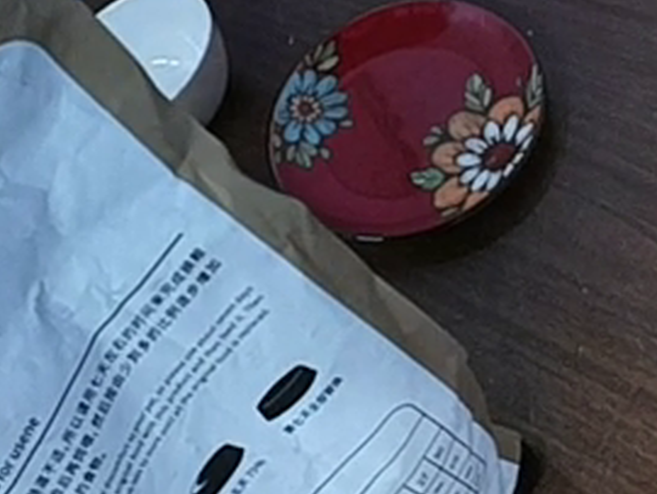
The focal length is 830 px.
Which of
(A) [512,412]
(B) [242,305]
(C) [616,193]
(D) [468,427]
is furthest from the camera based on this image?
(C) [616,193]

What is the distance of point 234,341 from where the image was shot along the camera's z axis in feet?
0.65

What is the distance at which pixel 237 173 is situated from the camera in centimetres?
18.7

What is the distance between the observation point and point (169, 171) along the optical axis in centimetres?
17.9

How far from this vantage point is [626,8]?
0.44 metres

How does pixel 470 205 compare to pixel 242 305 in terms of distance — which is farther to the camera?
pixel 470 205

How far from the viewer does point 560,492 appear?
344 millimetres

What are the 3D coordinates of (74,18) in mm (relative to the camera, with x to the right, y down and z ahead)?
(-52, -47, 159)

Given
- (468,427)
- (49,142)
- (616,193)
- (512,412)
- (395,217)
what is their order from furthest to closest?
(395,217), (616,193), (512,412), (468,427), (49,142)

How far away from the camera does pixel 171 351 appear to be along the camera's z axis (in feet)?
0.63

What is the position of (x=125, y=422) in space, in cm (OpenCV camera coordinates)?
(-4.7, 4.2, 18.9)

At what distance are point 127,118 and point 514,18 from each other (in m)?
0.35

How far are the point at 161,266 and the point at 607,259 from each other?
26.4cm

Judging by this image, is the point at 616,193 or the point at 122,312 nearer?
the point at 122,312

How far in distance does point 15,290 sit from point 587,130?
0.33m

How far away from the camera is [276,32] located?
21.13 inches

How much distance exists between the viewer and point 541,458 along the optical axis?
35.5 centimetres

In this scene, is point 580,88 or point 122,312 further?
point 580,88

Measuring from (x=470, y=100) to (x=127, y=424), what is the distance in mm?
309

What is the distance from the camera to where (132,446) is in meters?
0.19

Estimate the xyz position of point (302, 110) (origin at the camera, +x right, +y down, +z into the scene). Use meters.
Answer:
(-0.015, -0.080, 0.481)

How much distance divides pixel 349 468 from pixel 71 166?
113mm

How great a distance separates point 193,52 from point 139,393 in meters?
0.36
